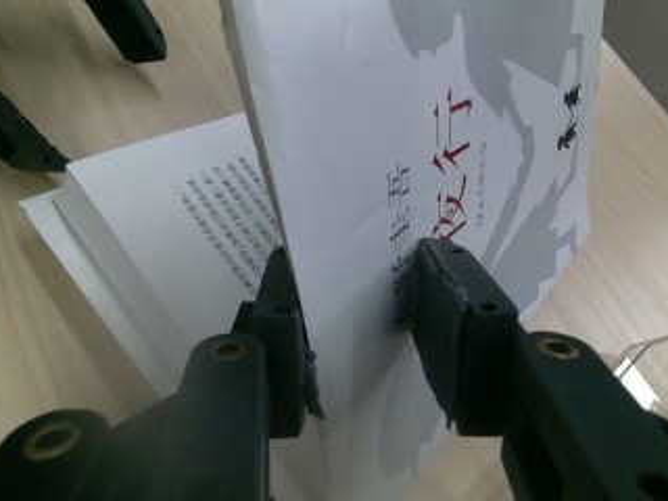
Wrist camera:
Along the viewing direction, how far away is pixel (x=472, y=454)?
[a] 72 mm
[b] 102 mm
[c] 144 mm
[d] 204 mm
[d] 204 mm

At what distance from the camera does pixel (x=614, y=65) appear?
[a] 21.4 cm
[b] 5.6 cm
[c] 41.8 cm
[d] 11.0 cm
[c] 41.8 cm

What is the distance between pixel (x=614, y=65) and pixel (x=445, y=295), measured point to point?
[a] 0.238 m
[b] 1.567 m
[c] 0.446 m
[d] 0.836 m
[c] 0.446 m

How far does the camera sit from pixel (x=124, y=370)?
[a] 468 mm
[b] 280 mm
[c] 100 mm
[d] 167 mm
[d] 167 mm

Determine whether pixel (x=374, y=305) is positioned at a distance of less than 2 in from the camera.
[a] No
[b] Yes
[a] No

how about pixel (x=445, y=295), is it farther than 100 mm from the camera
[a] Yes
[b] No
[b] No

